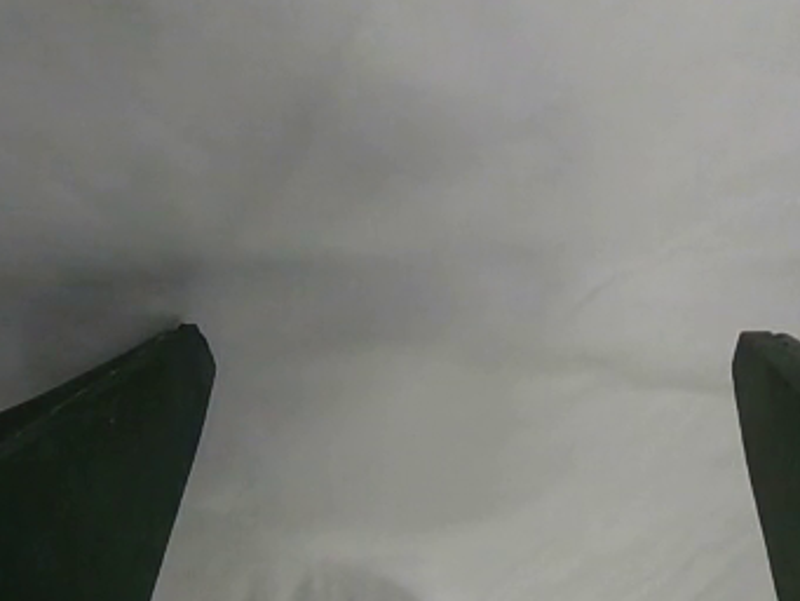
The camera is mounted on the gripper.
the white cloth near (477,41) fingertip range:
5.9 cm.
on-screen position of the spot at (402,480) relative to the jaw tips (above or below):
Below.
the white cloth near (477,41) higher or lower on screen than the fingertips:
Higher.
